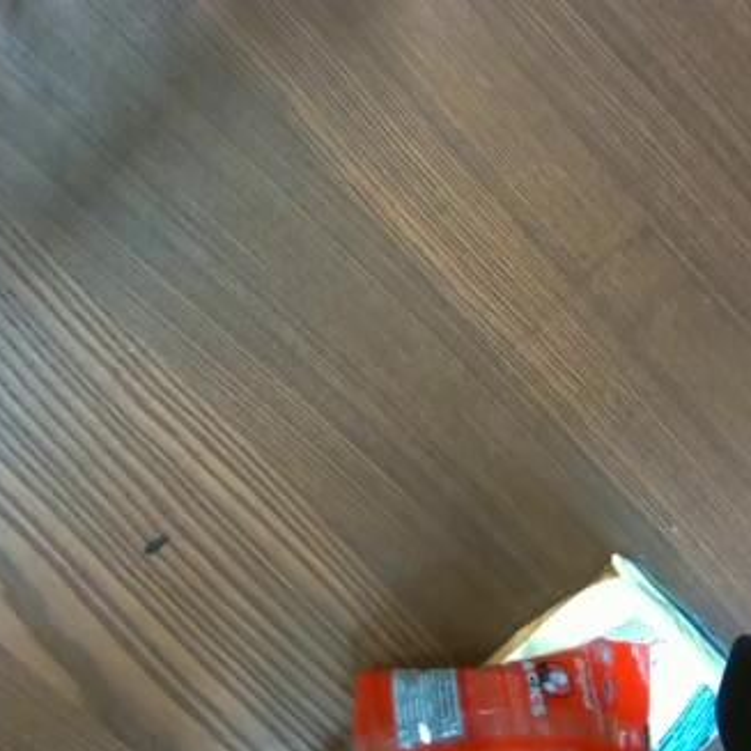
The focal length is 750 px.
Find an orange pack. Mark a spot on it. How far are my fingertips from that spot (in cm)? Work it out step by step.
Where the fingertips would meet: at (341, 678), depth ≈ 9.5 cm
Orange pack: at (471, 733), depth ≈ 34.5 cm
Ahead = object depth − fingertip depth = 34.5 − 9.5 = 25.0 cm
Right of the fingertips ≈ 5.8 cm
Down from the fingertips ≈ 11.5 cm
Straight-line distance = √(ahead² + right² + down²) = √(25.0² + 5.8² + 11.5²) = 28.1 cm
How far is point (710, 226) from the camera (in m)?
0.381
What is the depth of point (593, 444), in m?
0.386
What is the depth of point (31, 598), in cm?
35.2
